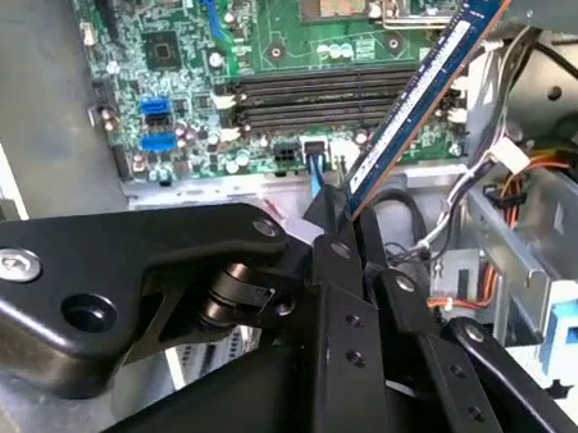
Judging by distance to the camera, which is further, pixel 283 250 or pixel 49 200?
pixel 49 200

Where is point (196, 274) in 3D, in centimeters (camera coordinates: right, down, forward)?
(-1.7, 1.1, 9.5)

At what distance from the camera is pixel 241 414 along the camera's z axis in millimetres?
70

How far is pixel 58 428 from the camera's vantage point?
64 mm

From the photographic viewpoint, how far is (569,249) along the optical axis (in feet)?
0.991

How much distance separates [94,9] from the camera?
323mm

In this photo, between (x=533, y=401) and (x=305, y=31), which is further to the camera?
(x=305, y=31)

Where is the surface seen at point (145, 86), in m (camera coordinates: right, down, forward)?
(-0.094, -0.086, 0.343)

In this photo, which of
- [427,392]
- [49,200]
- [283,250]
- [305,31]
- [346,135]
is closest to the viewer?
[427,392]

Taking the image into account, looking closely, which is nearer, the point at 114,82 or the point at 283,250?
the point at 283,250

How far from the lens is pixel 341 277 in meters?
0.108

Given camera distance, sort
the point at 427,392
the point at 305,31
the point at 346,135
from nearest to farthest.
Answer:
1. the point at 427,392
2. the point at 305,31
3. the point at 346,135

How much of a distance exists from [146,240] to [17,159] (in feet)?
0.604

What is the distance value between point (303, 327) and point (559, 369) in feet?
0.680

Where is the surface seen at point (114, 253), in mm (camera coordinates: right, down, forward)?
(-27, 6, 80)

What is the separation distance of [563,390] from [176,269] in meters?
0.253

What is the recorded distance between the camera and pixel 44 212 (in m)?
0.259

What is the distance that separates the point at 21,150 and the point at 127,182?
0.127 m

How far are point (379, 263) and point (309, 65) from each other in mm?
234

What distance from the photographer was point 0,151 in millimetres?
205

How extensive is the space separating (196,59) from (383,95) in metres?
0.124

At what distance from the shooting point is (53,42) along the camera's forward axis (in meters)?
0.296

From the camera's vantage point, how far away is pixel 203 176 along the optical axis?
14.52 inches
